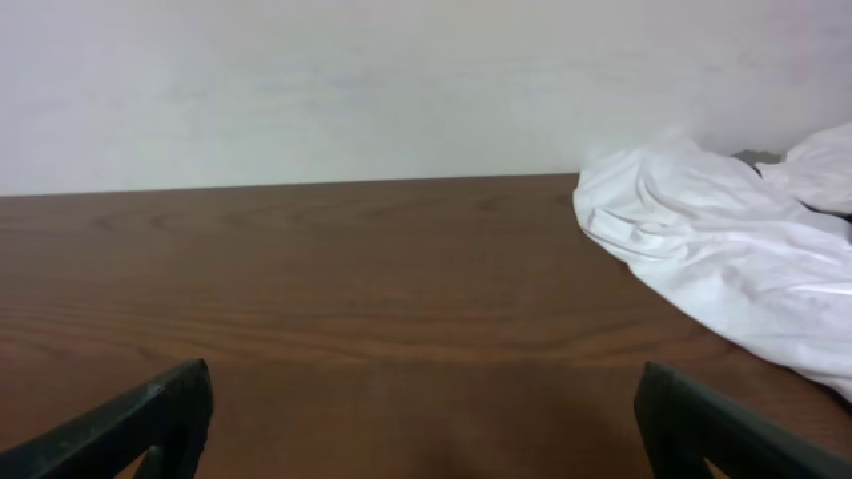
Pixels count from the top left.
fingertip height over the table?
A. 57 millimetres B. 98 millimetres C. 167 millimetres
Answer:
C. 167 millimetres
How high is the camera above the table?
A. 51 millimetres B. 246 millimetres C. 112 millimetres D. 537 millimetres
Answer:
B. 246 millimetres
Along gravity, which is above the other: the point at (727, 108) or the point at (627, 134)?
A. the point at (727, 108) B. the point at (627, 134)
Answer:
A. the point at (727, 108)
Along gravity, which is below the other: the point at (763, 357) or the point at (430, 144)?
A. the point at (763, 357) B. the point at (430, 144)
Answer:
A. the point at (763, 357)
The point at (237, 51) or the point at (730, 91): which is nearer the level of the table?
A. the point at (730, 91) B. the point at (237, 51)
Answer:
A. the point at (730, 91)
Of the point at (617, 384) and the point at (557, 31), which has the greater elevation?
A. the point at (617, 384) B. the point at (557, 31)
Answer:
B. the point at (557, 31)
